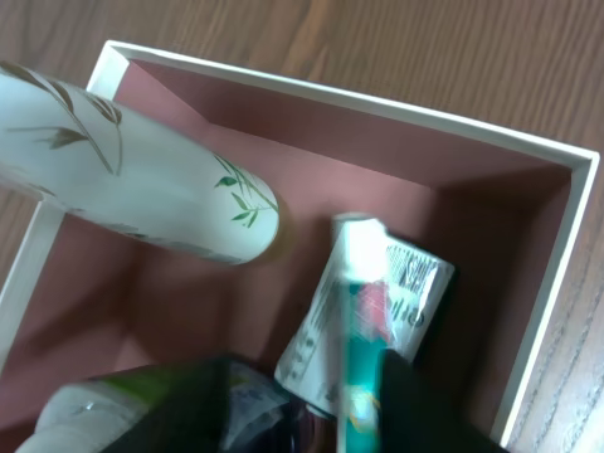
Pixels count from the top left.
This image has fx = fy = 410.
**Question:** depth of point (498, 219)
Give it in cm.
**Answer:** 20.1

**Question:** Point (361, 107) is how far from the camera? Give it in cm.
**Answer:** 14.0

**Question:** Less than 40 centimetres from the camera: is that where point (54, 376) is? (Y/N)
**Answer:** Y

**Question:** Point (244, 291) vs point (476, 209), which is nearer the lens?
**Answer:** point (476, 209)

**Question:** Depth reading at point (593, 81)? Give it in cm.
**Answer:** 20.4

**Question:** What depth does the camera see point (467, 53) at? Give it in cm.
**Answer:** 22.5

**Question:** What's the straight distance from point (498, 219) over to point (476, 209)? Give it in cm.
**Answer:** 1.1

